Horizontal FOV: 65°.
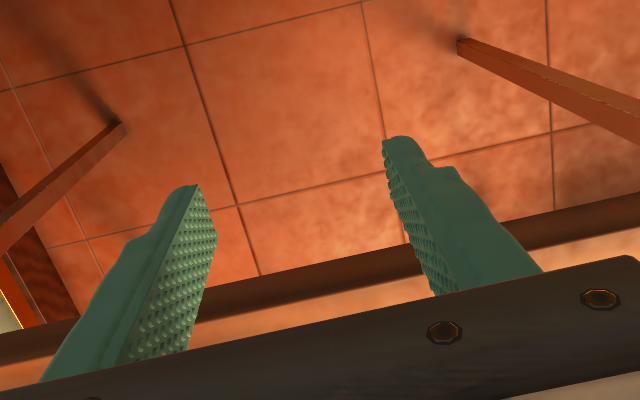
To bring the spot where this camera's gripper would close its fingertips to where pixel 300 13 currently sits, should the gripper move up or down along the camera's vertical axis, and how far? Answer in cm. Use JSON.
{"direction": "up", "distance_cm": 36.4}

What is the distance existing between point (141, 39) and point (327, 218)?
548 millimetres

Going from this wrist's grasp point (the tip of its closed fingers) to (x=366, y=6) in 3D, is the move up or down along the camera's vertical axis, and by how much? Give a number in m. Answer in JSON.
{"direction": "up", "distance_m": 0.378}

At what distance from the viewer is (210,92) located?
105.2 centimetres

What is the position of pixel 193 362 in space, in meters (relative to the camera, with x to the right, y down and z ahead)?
(-0.018, 0.024, 0.074)

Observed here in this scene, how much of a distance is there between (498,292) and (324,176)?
1070 mm

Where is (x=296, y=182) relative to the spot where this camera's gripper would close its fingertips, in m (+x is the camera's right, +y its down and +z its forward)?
(-0.045, -0.036, 0.957)

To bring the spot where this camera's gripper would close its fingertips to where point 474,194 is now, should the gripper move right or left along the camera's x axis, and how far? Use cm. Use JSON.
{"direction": "right", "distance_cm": 4.6}

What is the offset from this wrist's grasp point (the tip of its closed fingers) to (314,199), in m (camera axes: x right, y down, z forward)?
(-0.004, 0.002, 0.976)

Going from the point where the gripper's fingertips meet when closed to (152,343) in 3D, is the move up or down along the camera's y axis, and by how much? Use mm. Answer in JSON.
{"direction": "down", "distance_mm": 35}

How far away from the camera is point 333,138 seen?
1.105 meters

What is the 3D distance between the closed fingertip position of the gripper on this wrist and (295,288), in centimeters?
15.3

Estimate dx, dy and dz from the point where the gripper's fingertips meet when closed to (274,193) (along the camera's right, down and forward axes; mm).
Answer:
(-95, -12, 966)

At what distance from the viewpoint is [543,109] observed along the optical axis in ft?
3.609

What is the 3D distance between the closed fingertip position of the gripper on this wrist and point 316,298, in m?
0.143

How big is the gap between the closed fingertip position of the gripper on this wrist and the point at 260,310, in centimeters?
15.1

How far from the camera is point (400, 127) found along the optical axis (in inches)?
43.37

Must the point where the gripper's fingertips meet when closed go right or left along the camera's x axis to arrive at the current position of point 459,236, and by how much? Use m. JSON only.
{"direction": "right", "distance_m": 0.038}

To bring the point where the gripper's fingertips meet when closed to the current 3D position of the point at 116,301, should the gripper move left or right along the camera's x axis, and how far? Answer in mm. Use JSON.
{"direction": "left", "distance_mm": 38}
